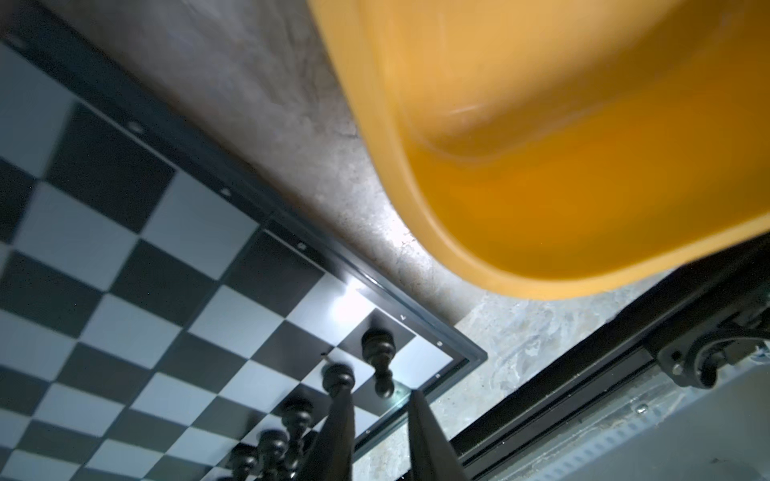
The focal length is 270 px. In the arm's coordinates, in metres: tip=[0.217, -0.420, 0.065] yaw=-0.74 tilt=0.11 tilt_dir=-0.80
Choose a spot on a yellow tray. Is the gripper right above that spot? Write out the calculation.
Yellow tray: pixel (565, 127)
Spot straight below the gripper: (368, 333)
Offset right in the image: about 0.085 m
Offset up in the image: about 0.079 m
Image right, in the arm's axes = (cos(yaw), sin(yaw)) = (cos(-0.74), sin(-0.74)) = (0.738, -0.674)
Image up, in the arm's axes = (-sin(yaw), cos(yaw)) = (0.674, 0.738)
Move = offset right * image right + offset up * image up = 0.085 * (0.738, -0.674) + 0.079 * (0.674, 0.738) = (0.116, 0.001) m
Goal = tip + move = (0.217, -0.420) + (0.116, 0.001) = (0.333, -0.419) m
Length of the move = sqrt(0.116^2 + 0.001^2) = 0.116 m
Lined up (within 0.02 m)? 0.116 >= 0.02, so no
